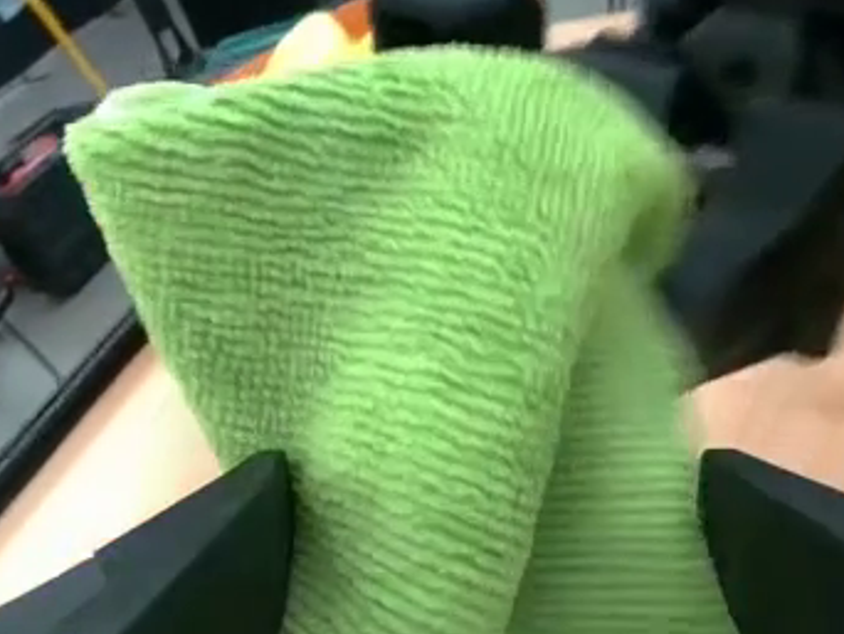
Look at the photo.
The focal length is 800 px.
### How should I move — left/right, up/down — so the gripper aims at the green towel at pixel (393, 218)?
Shift it 1.4 centimeters to the left and 3.6 centimeters up.

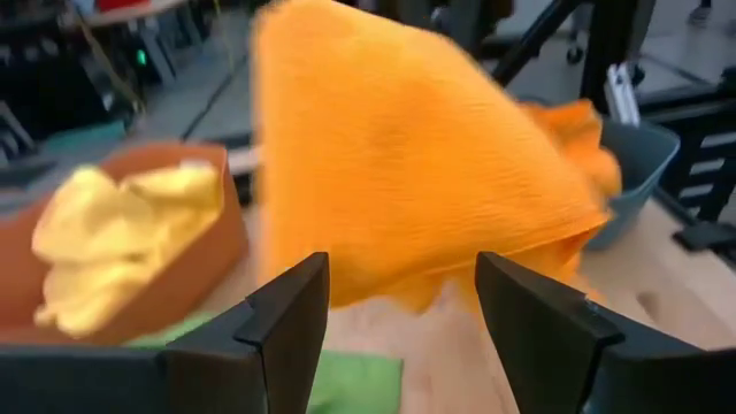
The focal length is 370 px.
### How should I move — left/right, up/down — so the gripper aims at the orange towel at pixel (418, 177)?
Shift it 0.6 centimeters to the right and 2.1 centimeters up.

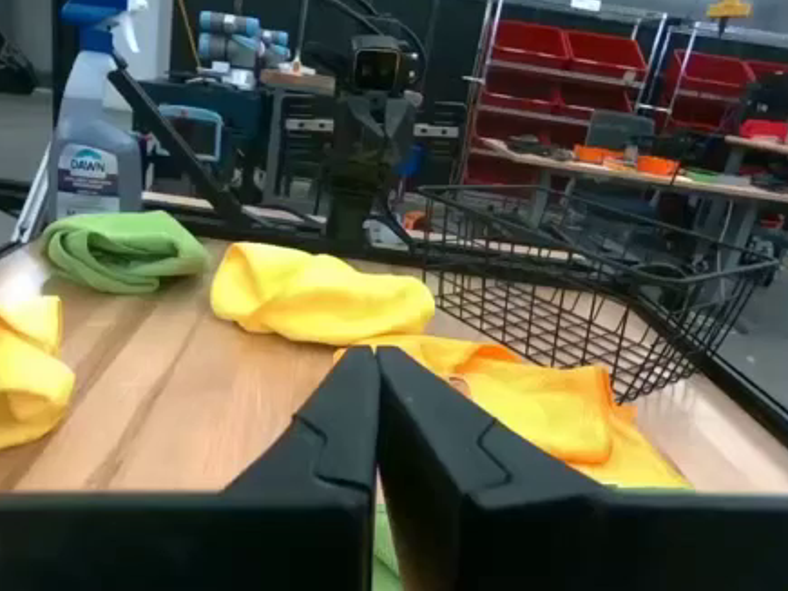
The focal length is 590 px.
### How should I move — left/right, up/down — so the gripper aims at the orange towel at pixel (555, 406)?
Shift it 15.9 centimeters to the right and 19.1 centimeters down.

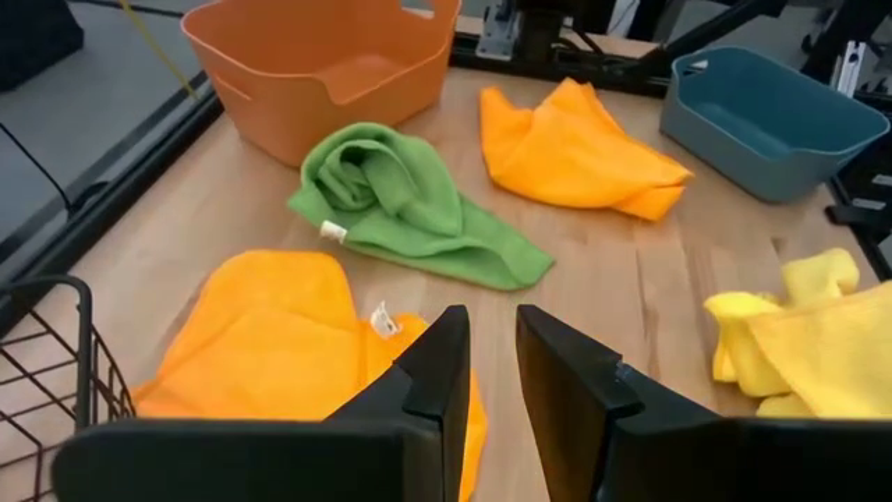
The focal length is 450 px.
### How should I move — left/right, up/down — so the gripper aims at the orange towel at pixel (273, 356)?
Shift it 13.6 centimeters to the left and 12.1 centimeters down.

